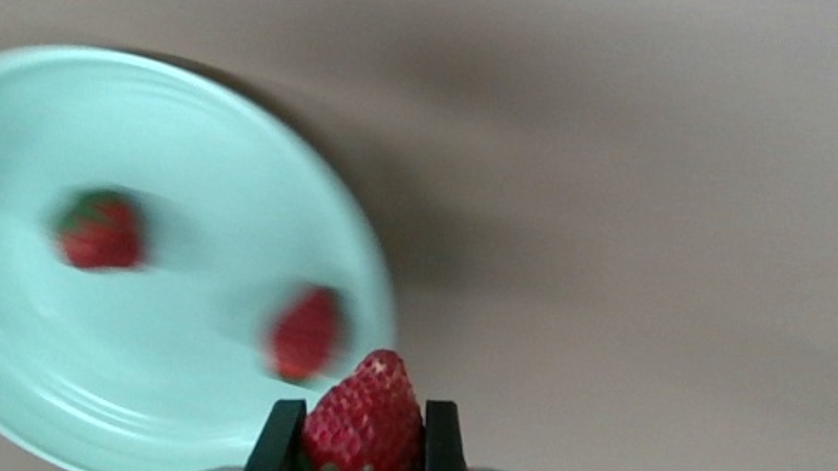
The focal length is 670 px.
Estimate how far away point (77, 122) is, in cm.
25.2
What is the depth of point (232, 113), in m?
0.241
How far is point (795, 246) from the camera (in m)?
0.253
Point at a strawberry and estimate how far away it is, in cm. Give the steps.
Position in the image: (362, 430)
Endpoints: (302, 441), (423, 441)
Span in the image = 423 - 302 = 121 px
Real span ~ 2.6 cm
Depth = focal length * real span / span in the image = 670 * 2.6 / 121 = 14.4 cm
